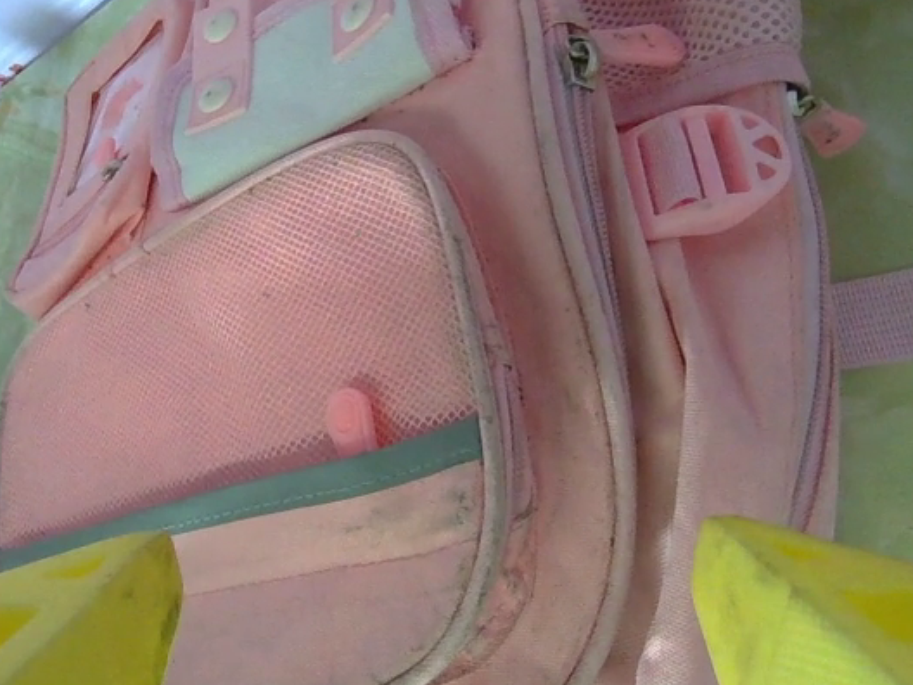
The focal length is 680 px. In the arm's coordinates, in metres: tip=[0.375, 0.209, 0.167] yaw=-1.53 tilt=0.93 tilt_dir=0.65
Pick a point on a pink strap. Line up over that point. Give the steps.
Pink strap: pixel (910, 313)
Going straight down, the gripper lands at: (631, 528)
Error right in the picture ~ 0.055 m
Error up in the picture ~ 0.054 m
Picture right, in the arm's axes = (cos(yaw), sin(yaw)) = (cos(-1.53), sin(-1.53)) = (0.041, -0.999)
Picture up, in the arm's axes = (-sin(yaw), cos(yaw)) = (0.999, 0.041)
Move = error right * picture right + error up * picture up = 0.055 * (0.041, -0.999) + 0.054 * (0.999, 0.041) = (0.056, -0.053) m
New position = tip + move = (0.375, 0.209) + (0.056, -0.053) = (0.431, 0.156) m
Distance to move = sqrt(0.056**2 + (-0.053)**2) = 0.077 m
Lined up to begin with (within 0.02 m)? 0.077 >= 0.02, so no
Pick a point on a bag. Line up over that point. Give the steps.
Bag: pixel (457, 308)
Going straight down, the gripper lands at: (631, 528)
Error right in the picture ~ -0.028 m
Error up in the picture ~ 0.050 m
Picture right, in the arm's axes = (cos(yaw), sin(yaw)) = (cos(-1.53), sin(-1.53)) = (0.041, -0.999)
Picture up, in the arm's axes = (-sin(yaw), cos(yaw)) = (0.999, 0.041)
Move = error right * picture right + error up * picture up = -0.028 * (0.041, -0.999) + 0.050 * (0.999, 0.041) = (0.049, 0.030) m
New position = tip + move = (0.375, 0.209) + (0.049, 0.030) = (0.424, 0.239) m
Distance to move = sqrt(0.049**2 + 0.030**2) = 0.057 m
Lined up to begin with (within 0.02 m)? 0.057 >= 0.02, so no
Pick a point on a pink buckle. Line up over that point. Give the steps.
Pink buckle: pixel (706, 166)
Going straight down, the gripper lands at: (631, 528)
Error right in the picture ~ 0.024 m
Error up in the picture ~ 0.082 m
Picture right, in the arm's axes = (cos(yaw), sin(yaw)) = (cos(-1.53), sin(-1.53)) = (0.041, -0.999)
Picture up, in the arm's axes = (-sin(yaw), cos(yaw)) = (0.999, 0.041)
Move = error right * picture right + error up * picture up = 0.024 * (0.041, -0.999) + 0.082 * (0.999, 0.041) = (0.083, -0.021) m
New position = tip + move = (0.375, 0.209) + (0.083, -0.021) = (0.458, 0.188) m
Distance to move = sqrt(0.083**2 + (-0.021)**2) = 0.086 m
Lined up to begin with (within 0.02 m)? 0.086 >= 0.02, so no
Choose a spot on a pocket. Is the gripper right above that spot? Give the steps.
Pocket: pixel (325, 19)
Going straight down, the gripper lands at: (631, 528)
Error right in the picture ~ -0.072 m
Error up in the picture ~ 0.152 m
Picture right, in the arm's axes = (cos(yaw), sin(yaw)) = (cos(-1.53), sin(-1.53)) = (0.041, -0.999)
Picture up, in the arm's axes = (-sin(yaw), cos(yaw)) = (0.999, 0.041)
Move = error right * picture right + error up * picture up = -0.072 * (0.041, -0.999) + 0.152 * (0.999, 0.041) = (0.149, 0.078) m
New position = tip + move = (0.375, 0.209) + (0.149, 0.078) = (0.524, 0.287) m
Distance to move = sqrt(0.149**2 + 0.078**2) = 0.168 m
Lined up (within 0.02 m)? 0.168 >= 0.02, so no
